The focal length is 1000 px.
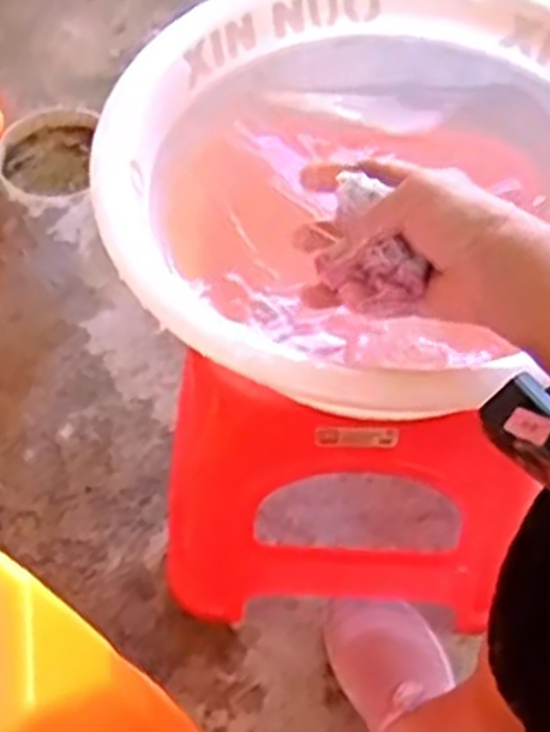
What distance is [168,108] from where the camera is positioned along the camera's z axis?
2.335ft

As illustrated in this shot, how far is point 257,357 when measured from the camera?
55.9cm

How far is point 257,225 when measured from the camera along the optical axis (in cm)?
71.2

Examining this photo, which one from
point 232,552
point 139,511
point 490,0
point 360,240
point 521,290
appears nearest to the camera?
point 521,290

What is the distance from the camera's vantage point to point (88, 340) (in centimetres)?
110.5

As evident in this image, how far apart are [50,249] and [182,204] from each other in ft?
1.672

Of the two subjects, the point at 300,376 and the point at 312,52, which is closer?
the point at 300,376

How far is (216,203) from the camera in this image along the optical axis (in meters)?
0.716

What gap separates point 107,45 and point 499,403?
1.074 m

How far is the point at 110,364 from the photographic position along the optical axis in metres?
1.092

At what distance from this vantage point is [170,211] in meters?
0.693

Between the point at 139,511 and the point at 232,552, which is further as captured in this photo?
the point at 139,511

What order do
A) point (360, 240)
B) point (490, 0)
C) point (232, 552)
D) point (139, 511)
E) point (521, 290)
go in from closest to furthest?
1. point (521, 290)
2. point (360, 240)
3. point (490, 0)
4. point (232, 552)
5. point (139, 511)

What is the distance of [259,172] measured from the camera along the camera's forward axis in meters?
0.739

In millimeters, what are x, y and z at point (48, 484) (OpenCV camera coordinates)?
(-230, 120, 1004)

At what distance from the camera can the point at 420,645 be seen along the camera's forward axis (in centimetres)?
87.6

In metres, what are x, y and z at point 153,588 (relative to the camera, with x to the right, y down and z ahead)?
(-0.116, 0.212, 0.936)

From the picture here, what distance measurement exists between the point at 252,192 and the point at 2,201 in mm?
587

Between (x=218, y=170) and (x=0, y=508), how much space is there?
44.7 centimetres

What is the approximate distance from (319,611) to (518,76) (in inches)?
19.35

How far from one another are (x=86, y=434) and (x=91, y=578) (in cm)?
16.1

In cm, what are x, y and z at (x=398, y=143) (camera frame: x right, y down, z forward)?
(9.7, -17.5, 79.2)

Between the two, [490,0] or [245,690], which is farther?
[245,690]
